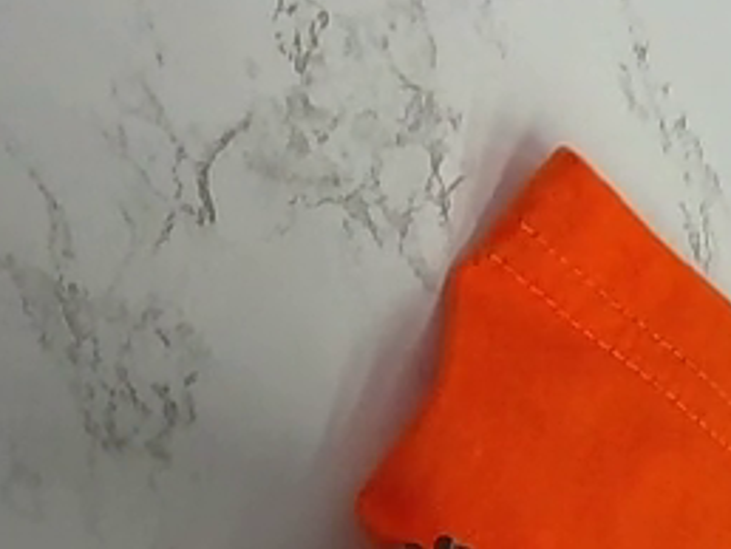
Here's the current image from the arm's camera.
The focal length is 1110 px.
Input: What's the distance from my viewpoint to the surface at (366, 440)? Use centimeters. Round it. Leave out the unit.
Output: 16
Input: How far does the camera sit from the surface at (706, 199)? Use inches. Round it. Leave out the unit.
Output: 7
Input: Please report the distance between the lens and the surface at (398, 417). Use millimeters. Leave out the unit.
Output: 159
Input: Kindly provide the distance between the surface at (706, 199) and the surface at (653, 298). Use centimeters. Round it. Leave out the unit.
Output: 2
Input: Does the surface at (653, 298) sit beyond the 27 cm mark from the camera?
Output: No.
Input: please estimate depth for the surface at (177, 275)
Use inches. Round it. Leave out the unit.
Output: 6
